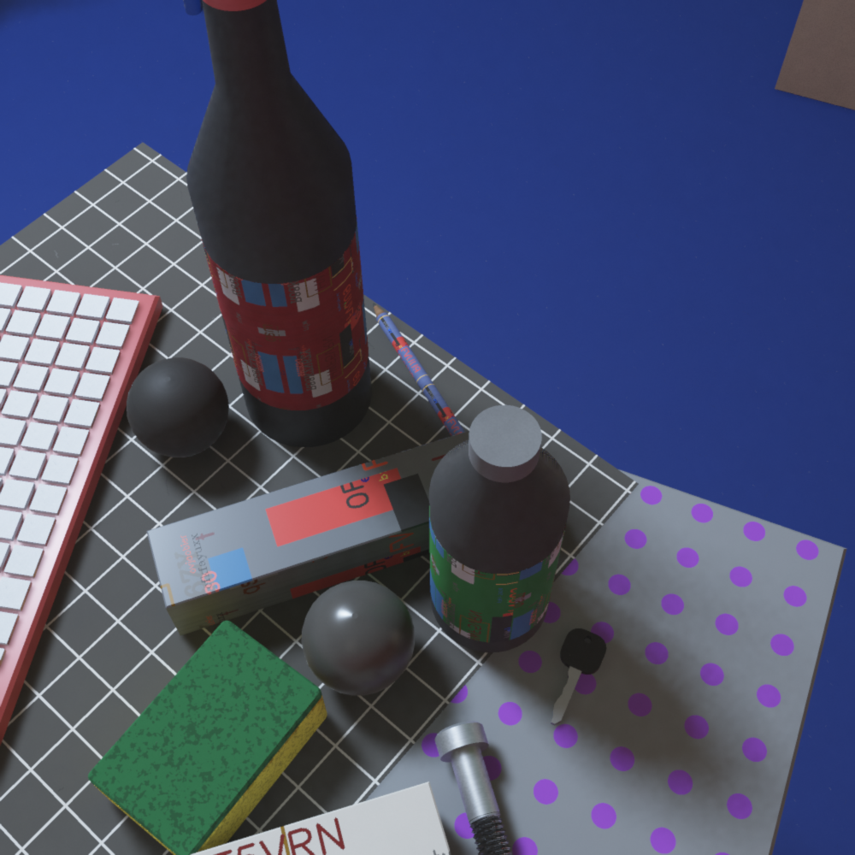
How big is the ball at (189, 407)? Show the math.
True span ≈ 5.5 cm
Edge pixels: (126, 407), (228, 407)
Span in the image = 228 - 126 = 102 px
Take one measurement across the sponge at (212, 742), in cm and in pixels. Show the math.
True span ≈ 9.7 cm
Edge pixels: (141, 827), (282, 661)
Span in the image = √((282 - 141)² + (827 - 661)²) = 218 px
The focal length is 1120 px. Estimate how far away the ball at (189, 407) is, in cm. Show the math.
Depth = focal length × true span / span in the image = 1120 × 5.5 / 102 = 60.4 cm
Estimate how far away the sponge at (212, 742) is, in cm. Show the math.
Depth = focal length × true span / span in the image = 1120 × 9.7 / 218 = 49.8 cm
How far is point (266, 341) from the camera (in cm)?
56.5
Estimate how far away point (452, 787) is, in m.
0.549
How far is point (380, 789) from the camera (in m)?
0.549
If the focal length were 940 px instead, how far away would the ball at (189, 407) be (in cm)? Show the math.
Depth = focal length × true span / span in the image = 940 × 5.5 / 102 = 50.7 cm
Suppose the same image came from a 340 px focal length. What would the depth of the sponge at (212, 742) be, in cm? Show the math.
Depth = focal length × true span / span in the image = 340 × 9.7 / 218 = 15.1 cm
